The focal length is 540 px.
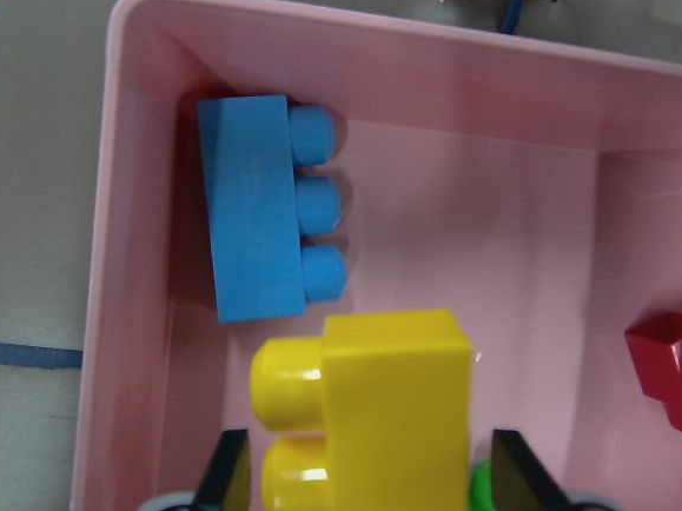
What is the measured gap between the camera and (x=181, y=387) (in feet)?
0.860

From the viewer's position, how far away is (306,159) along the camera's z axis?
24.1 cm

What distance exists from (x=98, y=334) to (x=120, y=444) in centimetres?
5.9

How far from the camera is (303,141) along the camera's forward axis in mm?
236

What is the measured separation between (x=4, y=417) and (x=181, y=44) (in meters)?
0.196

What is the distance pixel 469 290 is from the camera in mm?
283

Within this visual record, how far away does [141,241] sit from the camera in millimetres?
204

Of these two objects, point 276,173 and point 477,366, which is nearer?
point 276,173

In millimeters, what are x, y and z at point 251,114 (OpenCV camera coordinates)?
(-38, -59, 229)

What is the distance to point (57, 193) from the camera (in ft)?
0.833

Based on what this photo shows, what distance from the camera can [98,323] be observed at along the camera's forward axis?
16.3 centimetres

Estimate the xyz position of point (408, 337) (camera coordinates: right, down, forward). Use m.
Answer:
(0.017, 0.021, 0.141)

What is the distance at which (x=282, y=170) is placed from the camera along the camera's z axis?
0.233 m

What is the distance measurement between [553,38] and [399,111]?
3.95 inches

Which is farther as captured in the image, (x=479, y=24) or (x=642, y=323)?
(x=642, y=323)

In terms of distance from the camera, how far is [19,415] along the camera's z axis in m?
0.258

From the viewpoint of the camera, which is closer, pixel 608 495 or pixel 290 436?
pixel 290 436

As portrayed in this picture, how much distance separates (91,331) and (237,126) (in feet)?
0.349

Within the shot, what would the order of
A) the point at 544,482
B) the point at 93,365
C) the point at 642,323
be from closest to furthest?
the point at 544,482 → the point at 93,365 → the point at 642,323

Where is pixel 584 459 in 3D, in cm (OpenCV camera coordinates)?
(13.3, 11.1, 29.8)

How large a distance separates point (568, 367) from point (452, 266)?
85 mm

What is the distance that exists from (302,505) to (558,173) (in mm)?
213

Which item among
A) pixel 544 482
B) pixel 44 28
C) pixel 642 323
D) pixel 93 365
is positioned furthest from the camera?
pixel 642 323
